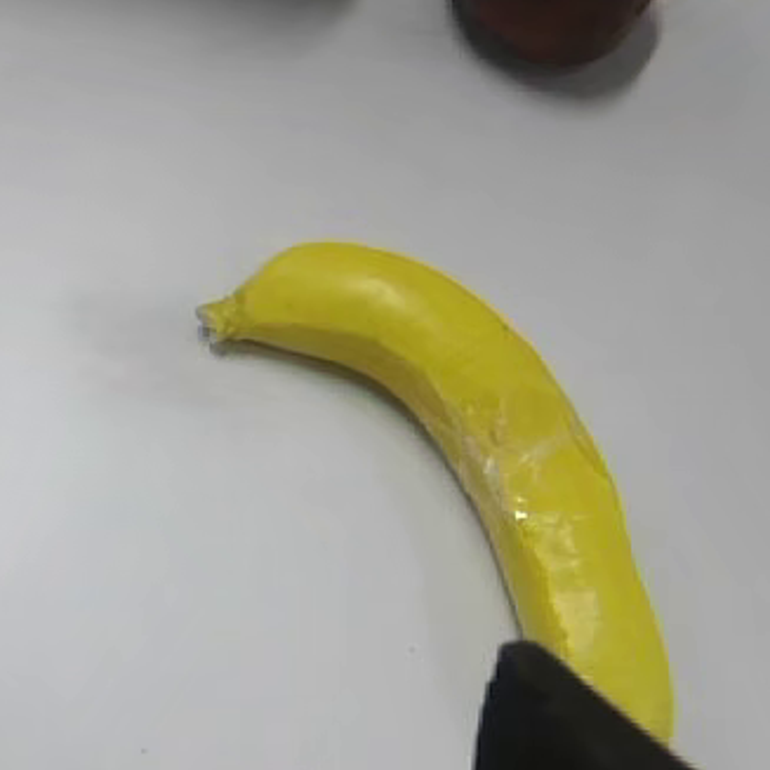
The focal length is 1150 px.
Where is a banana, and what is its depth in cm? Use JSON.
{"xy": [366, 312], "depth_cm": 30.8}
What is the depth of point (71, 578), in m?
0.310
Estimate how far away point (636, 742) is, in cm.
9.7
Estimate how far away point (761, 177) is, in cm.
36.3
